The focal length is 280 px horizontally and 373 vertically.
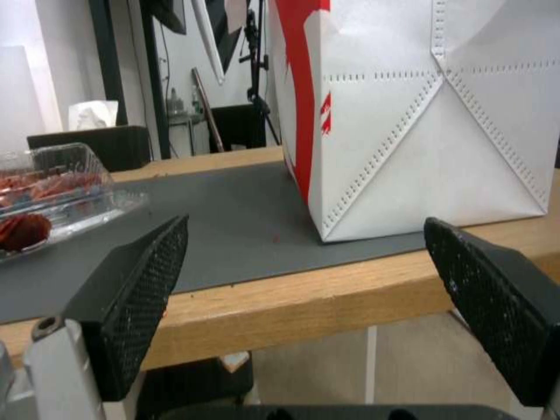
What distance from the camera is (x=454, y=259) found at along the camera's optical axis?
10.1 cm

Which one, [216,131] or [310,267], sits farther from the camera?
[216,131]

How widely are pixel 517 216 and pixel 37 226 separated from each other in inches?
17.87

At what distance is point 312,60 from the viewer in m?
0.217

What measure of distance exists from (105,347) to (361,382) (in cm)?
118.7

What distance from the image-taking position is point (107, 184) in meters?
0.437

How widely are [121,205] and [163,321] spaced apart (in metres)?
0.270

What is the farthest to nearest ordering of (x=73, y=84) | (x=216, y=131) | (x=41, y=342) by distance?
(x=216, y=131) → (x=73, y=84) → (x=41, y=342)

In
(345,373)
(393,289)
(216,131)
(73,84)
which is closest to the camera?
(393,289)

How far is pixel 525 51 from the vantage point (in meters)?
0.211

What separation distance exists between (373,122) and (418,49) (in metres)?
0.051

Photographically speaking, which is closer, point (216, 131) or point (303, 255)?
point (303, 255)

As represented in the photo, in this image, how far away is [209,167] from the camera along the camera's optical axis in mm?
636

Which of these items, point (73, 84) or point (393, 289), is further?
point (73, 84)

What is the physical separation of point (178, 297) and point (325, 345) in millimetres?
1251

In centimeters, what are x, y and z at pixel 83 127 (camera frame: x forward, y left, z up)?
(70.3, 49.6, 16.0)

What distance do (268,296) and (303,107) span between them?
0.131 metres

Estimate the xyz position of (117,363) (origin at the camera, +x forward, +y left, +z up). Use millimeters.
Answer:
(73, 42, -29)

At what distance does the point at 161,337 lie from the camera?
6.75 inches

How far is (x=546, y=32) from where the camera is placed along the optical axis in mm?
209

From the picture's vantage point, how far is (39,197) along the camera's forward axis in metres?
0.382

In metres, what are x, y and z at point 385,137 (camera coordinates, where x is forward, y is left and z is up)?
(0.216, -0.080, 0.043)

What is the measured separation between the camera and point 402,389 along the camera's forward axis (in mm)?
1114
